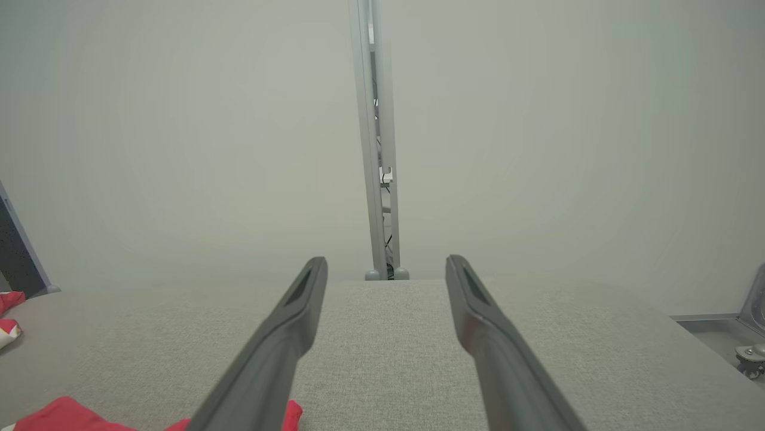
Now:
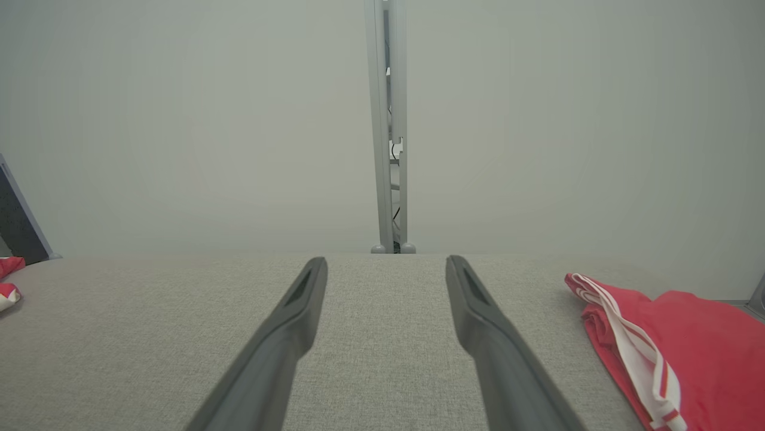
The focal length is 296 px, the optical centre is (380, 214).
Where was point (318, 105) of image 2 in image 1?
[311, 136]
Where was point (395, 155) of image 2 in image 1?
[386, 181]
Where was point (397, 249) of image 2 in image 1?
[390, 273]
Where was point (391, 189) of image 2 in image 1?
[382, 212]
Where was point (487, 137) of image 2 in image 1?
[473, 163]
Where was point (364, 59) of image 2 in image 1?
[353, 93]
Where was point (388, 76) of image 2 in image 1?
[376, 105]
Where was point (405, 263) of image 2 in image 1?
[395, 290]
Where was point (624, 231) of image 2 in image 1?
[612, 249]
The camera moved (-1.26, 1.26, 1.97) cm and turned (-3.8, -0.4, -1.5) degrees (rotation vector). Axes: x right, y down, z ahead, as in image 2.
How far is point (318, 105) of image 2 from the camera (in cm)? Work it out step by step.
Match in image 1: (311, 136)
Lens distortion: small
Corrected for the turn = (311, 136) rotated by (3.8, 0.4, 1.5) degrees = (314, 113)
Shift in y = 113 − 105 = 8 px, too small to triangulate
Estimated depth ≈ 65.0 cm
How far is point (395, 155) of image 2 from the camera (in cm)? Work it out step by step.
Match in image 1: (386, 181)
Lens distortion: small
Corrected for the turn = (386, 181) rotated by (3.8, 0.4, 1.5) degrees = (389, 161)
Shift in x = 389 − 395 = -6 px, too small to triangulate
Estimated depth ≈ 68.5 cm
